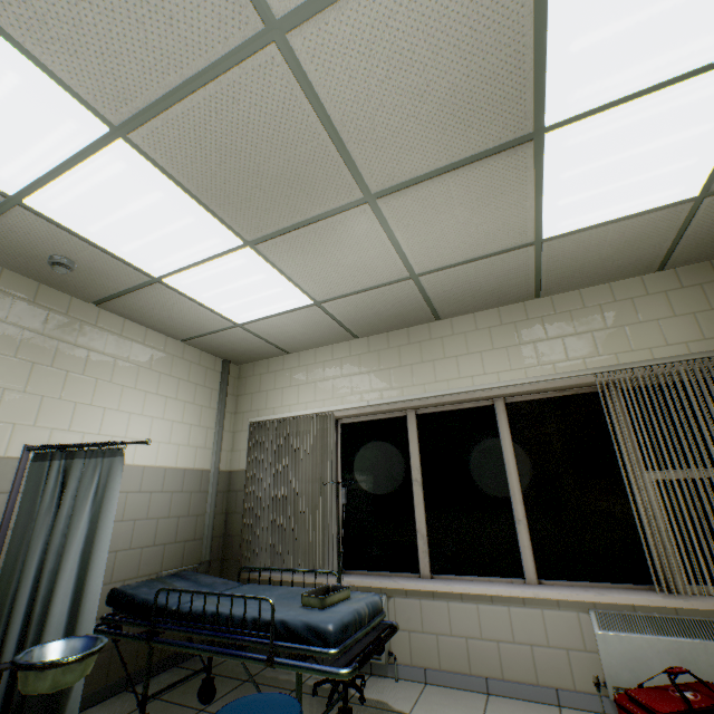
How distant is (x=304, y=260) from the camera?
9.53ft

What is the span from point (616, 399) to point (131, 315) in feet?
15.1

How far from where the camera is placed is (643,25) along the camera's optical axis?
59.1 inches

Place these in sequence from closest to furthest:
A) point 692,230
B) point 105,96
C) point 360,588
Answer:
point 105,96, point 692,230, point 360,588

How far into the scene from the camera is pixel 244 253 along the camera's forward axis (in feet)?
9.20

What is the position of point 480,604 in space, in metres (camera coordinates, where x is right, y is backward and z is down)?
(1.05, -3.04, 2.10)

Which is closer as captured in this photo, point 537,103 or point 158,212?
point 537,103

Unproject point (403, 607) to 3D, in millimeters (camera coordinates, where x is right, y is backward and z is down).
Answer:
(425, -3275, 2298)

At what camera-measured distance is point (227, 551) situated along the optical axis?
4246mm

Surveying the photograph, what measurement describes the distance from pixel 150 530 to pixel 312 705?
2119 mm

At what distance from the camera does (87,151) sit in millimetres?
1962

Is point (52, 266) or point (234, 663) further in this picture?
point (234, 663)

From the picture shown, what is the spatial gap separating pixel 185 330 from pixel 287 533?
2.52 meters

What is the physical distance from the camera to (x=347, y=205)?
2.39 m

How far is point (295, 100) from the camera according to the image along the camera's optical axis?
5.71 ft

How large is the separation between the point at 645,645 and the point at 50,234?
504cm

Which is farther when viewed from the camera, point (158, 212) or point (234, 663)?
point (234, 663)

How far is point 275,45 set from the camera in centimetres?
152

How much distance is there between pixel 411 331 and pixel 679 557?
2.94 metres

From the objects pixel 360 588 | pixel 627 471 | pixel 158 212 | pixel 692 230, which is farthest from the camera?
pixel 360 588

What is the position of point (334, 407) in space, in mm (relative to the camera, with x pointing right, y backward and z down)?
(-264, -4113, 585)

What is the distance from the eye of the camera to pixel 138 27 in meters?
1.45

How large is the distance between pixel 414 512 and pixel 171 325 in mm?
3261
